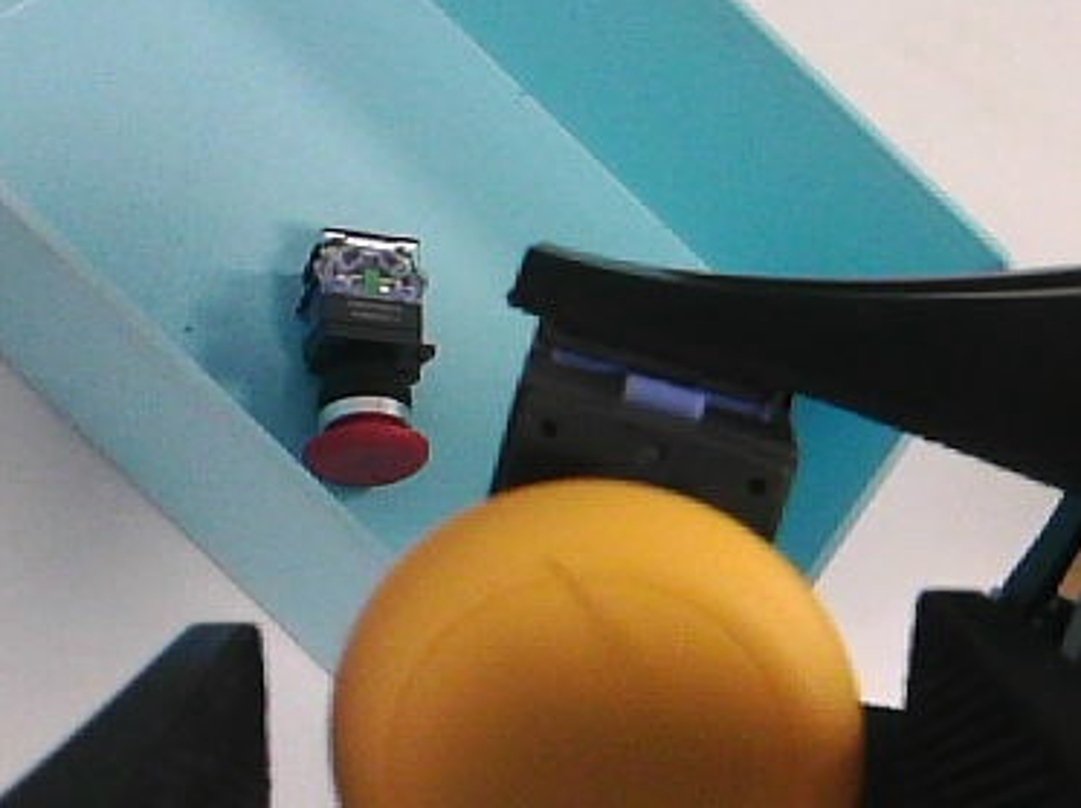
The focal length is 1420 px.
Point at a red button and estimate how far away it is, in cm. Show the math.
Position in the image: (366, 450)
Endpoints: (305, 450), (427, 450)
Size in the image = 427 - 305 = 122 px
Real size ≈ 3.6 cm
Distance from the camera = focal length · real size / size in the image = 1420 · 3.6 / 122 = 41.9 cm
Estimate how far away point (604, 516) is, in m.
0.10
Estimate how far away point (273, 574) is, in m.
0.40
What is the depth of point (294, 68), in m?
0.51
